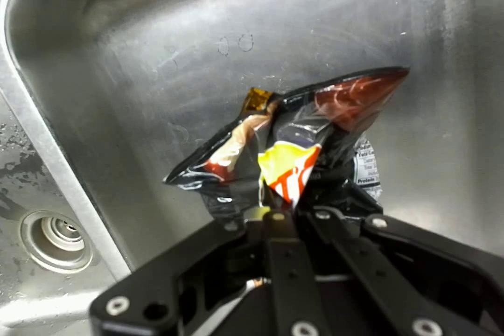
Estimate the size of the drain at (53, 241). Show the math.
Actual span: about 11.7 cm
Endpoints: (21, 225), (91, 260)
Apparent span = sqrt((91 - 21)^2 + (260 - 225)^2) = 78 px
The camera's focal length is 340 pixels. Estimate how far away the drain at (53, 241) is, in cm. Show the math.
Depth = focal length * actual span / apparent span = 340 * 11.7 / 78 = 51.0 cm
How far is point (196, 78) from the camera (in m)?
0.369
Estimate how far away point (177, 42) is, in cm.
35.4
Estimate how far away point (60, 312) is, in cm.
56.1
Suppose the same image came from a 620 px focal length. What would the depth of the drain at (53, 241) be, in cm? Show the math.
Depth = focal length * actual span / apparent span = 620 * 11.7 / 78 = 93.0 cm
